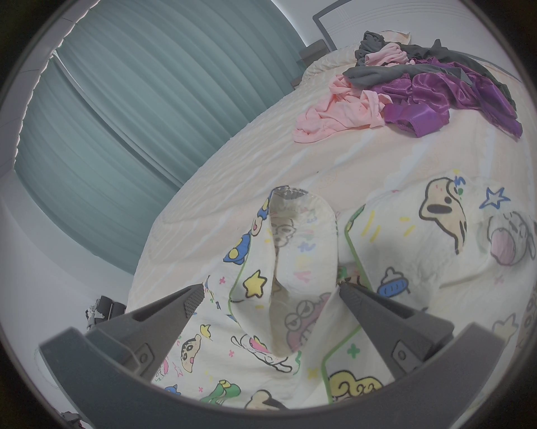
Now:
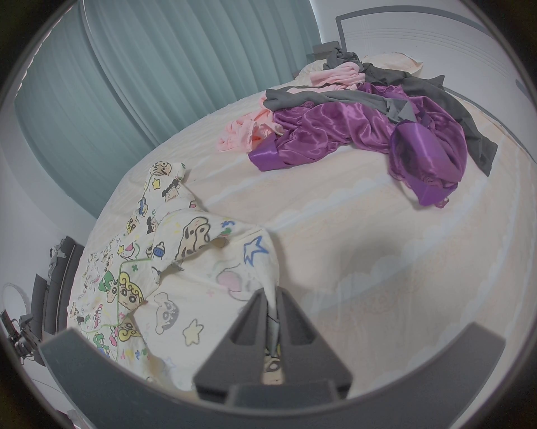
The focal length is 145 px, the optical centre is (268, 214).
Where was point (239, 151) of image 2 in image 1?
[356, 130]
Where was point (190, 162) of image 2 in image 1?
[272, 164]
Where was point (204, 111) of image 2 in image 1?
[219, 140]
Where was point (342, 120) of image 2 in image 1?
[443, 86]
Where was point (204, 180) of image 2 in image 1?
[342, 165]
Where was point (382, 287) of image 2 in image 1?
out of view
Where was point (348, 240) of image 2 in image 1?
out of view
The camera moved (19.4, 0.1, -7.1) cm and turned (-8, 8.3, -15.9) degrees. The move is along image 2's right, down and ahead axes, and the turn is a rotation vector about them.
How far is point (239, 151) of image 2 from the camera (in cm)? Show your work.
In image 1: (356, 130)
Lens distortion: too large to triangulate
Depth ≈ 25.4 cm
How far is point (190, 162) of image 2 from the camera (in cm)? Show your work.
In image 1: (272, 164)
Lens distortion: too large to triangulate
Depth ≈ 32.0 cm
